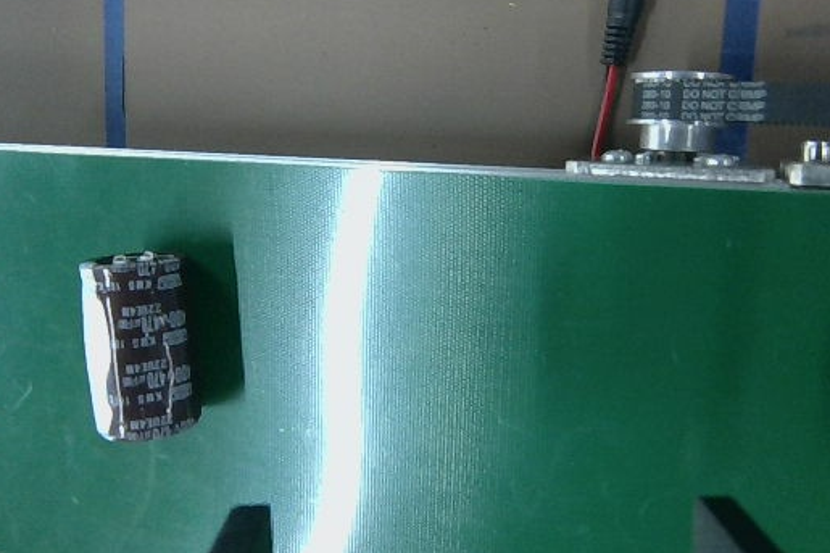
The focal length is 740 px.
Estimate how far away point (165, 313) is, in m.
0.222
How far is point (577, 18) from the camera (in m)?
0.249
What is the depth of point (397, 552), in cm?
22.0
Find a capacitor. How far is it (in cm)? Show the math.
Location: (145, 399)
Endpoints: (127, 253), (149, 439)
Size in the image = sqrt((149 - 127)^2 + (439 - 253)^2) = 187 px
Physical size ≈ 5.5 cm
Distance = focal length * physical size / size in the image = 740 * 5.5 / 187 = 21.8 cm
